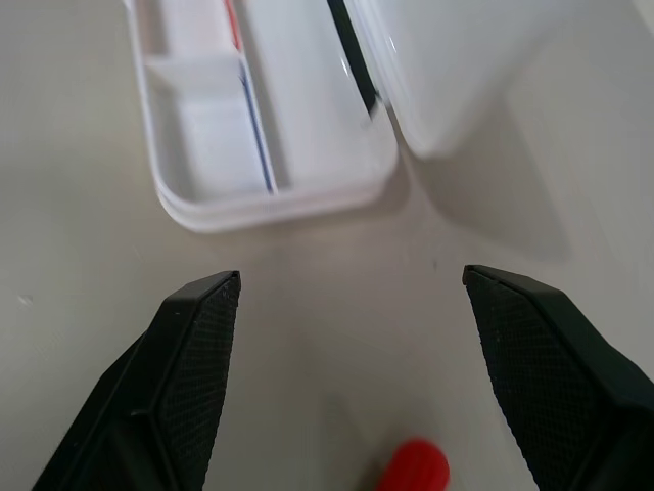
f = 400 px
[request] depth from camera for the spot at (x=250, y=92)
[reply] 15.6 cm
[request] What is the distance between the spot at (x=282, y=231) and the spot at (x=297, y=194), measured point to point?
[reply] 1.6 cm
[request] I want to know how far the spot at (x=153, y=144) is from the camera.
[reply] 14.1 cm
